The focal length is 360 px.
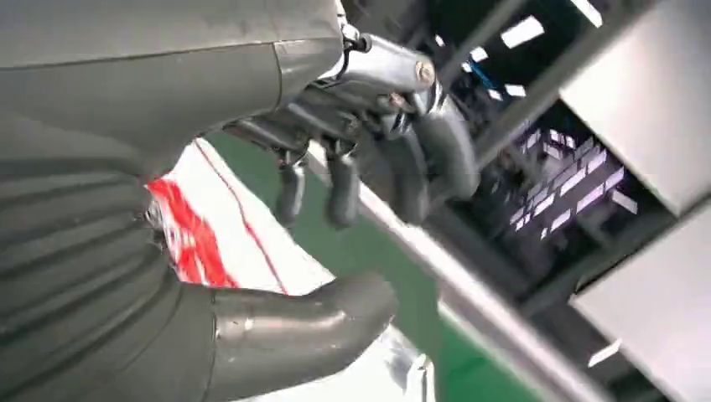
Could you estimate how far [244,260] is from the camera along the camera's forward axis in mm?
267

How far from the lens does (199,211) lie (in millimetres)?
268

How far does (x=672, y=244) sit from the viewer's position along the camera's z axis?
185.5cm

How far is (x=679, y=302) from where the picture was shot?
1.887 m
